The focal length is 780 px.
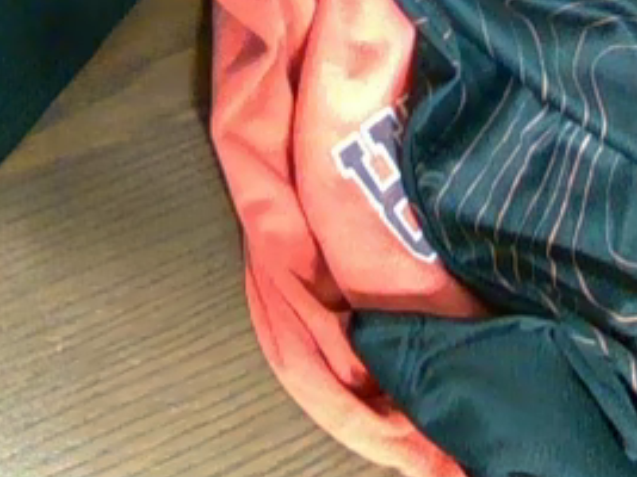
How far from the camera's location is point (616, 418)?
0.787ft

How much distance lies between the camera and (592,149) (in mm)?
297

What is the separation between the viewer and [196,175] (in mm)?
252

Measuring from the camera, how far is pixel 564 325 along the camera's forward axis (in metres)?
0.243

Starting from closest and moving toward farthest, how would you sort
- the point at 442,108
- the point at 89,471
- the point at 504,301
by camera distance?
the point at 89,471
the point at 504,301
the point at 442,108

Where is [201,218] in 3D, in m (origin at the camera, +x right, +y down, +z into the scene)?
(-0.039, -0.007, 0.251)

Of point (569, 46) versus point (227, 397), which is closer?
point (227, 397)

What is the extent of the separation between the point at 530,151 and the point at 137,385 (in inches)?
6.35

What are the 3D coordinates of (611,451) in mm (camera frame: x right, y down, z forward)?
(86, 64, 241)

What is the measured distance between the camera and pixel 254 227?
242 millimetres

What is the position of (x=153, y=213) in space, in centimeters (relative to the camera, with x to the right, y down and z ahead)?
(-5.3, -0.8, 24.6)

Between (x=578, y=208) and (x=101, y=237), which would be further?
(x=578, y=208)

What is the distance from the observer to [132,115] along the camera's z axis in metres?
0.247

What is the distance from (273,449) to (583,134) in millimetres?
159

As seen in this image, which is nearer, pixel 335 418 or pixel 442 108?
pixel 335 418

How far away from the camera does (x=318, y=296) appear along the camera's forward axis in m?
0.245

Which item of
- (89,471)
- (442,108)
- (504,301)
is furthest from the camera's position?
(442,108)

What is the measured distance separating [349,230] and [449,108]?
0.214 ft

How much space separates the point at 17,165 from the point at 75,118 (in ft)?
0.078

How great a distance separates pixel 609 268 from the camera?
29.3 centimetres

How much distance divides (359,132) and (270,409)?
9.5 cm

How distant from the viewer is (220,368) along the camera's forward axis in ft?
0.811

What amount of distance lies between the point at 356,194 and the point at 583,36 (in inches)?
4.35
